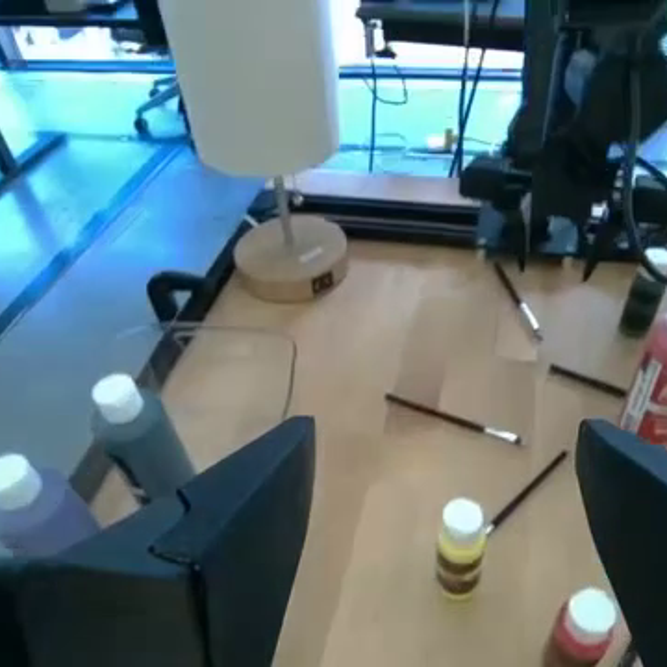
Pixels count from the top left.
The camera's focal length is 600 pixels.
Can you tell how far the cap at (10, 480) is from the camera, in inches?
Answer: 13.9
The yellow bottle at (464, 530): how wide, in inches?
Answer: 1.2
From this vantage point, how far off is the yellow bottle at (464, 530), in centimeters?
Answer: 39.1
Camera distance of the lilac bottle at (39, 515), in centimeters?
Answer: 36.7
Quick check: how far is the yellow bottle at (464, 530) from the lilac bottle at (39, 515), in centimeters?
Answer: 26.6
